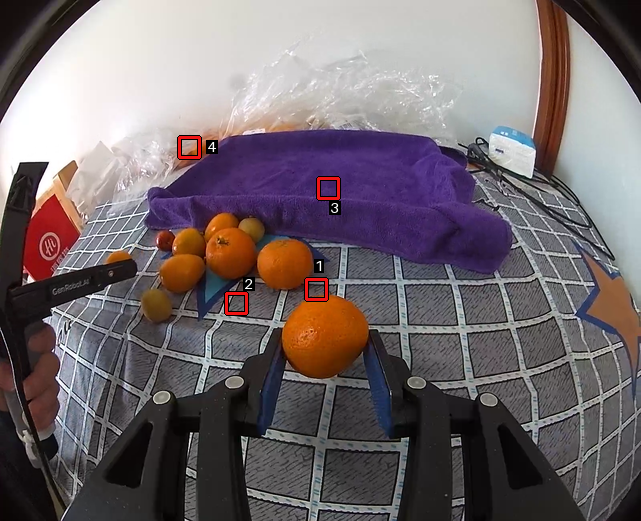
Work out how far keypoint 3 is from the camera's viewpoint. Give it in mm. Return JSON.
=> {"value_mm": 268}
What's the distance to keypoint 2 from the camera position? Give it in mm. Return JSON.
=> {"value_mm": 176}
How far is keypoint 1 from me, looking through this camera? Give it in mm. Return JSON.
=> {"value_mm": 180}
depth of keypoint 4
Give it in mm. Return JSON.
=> {"value_mm": 368}
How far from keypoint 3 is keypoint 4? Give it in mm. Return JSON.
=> {"value_mm": 309}
